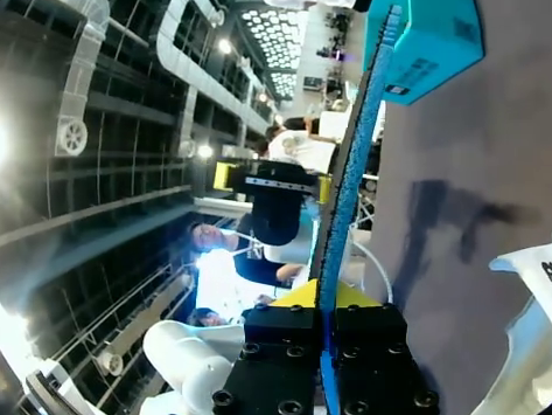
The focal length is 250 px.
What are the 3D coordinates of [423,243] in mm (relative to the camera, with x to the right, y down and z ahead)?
(310, 83, 454)

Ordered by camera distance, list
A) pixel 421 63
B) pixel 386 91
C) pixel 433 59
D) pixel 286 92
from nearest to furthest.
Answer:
pixel 433 59
pixel 421 63
pixel 386 91
pixel 286 92

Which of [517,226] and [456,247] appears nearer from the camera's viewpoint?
[517,226]

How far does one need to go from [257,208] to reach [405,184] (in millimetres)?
448

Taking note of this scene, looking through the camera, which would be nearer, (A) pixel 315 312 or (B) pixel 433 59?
(A) pixel 315 312

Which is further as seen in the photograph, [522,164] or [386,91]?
[386,91]

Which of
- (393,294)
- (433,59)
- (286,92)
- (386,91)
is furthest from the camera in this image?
(286,92)

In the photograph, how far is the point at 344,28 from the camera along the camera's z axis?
18.523ft

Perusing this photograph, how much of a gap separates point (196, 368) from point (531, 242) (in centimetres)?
51.9

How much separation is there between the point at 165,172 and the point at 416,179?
649.3 centimetres

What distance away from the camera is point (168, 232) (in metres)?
6.22

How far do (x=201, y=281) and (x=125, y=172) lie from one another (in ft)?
13.29

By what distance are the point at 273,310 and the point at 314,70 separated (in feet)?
25.73

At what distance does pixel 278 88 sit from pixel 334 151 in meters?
6.22

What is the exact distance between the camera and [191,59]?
5.43m

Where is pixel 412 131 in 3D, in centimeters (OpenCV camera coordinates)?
(34.8, -19.7, 54.3)

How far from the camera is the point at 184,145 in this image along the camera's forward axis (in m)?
6.24

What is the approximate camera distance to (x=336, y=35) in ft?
19.24

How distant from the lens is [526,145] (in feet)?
0.55

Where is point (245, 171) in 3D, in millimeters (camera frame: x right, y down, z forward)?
(-39, -45, 305)

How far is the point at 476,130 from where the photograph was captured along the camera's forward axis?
27.6cm

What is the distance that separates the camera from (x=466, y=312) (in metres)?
0.27

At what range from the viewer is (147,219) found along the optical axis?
543.7 centimetres
